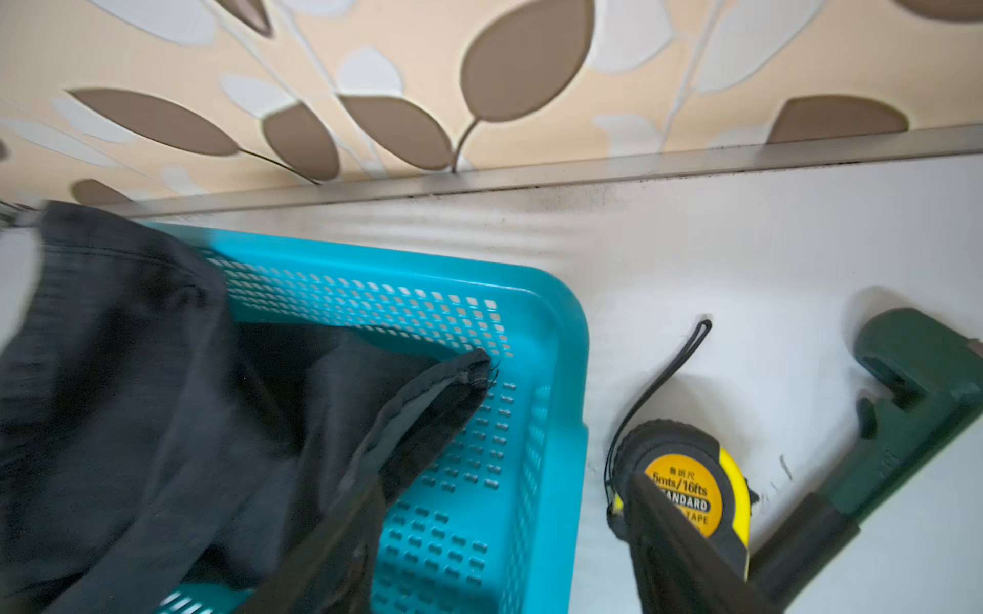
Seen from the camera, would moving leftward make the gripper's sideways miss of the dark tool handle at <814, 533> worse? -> yes
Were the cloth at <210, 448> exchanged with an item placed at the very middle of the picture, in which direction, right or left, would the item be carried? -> left
